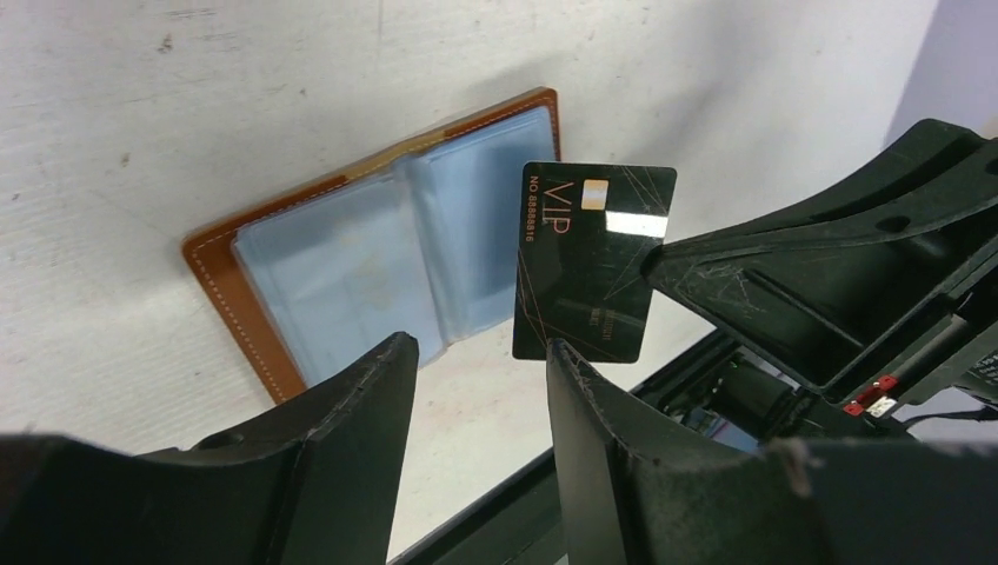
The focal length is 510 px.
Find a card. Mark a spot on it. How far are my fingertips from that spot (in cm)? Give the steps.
Where the fingertips would meet: at (478, 347), depth ~ 14.9 cm
Card: at (593, 206), depth ~ 18.6 cm
Ahead = object depth - fingertip depth = 18.6 - 14.9 = 3.7 cm
Right of the fingertips ~ 4.1 cm
Down from the fingertips ~ -4.7 cm
Distance = sqrt(ahead**2 + right**2 + down**2) = sqrt(3.7**2 + 4.1**2 + (-4.7)**2) = 7.3 cm
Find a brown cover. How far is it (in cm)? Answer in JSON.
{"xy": [210, 253], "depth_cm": 16.4}
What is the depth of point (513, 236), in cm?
23.0
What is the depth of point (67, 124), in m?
0.131
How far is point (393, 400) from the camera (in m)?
0.120
